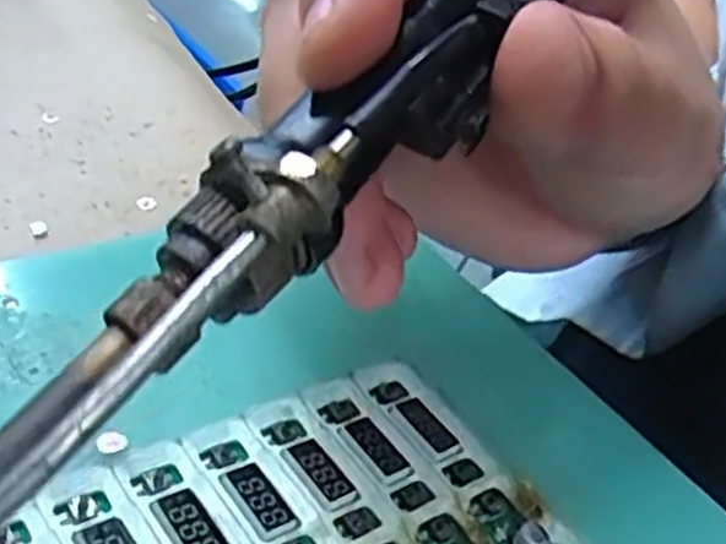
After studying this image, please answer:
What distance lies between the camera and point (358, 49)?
0.462 ft

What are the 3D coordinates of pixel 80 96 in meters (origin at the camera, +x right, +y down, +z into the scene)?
(-0.107, -0.067, 0.328)

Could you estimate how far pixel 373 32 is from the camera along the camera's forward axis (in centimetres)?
14.2

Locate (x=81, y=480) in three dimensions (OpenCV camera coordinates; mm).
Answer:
(-56, 41, 175)

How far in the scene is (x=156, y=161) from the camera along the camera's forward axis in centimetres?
31.1

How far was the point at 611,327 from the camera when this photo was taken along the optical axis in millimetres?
343

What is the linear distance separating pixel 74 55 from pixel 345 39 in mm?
251

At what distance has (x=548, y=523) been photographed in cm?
21.1

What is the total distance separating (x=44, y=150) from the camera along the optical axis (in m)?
0.303

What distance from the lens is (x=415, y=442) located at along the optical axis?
0.215 meters

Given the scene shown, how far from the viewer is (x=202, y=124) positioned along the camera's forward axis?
1.082 feet

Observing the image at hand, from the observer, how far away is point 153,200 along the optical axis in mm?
293

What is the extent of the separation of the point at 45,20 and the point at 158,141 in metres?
0.106

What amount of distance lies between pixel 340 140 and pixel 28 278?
0.369 ft

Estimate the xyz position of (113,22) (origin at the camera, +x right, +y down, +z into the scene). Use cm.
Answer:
(-11.1, -11.2, 38.6)

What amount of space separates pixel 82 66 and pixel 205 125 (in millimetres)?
63
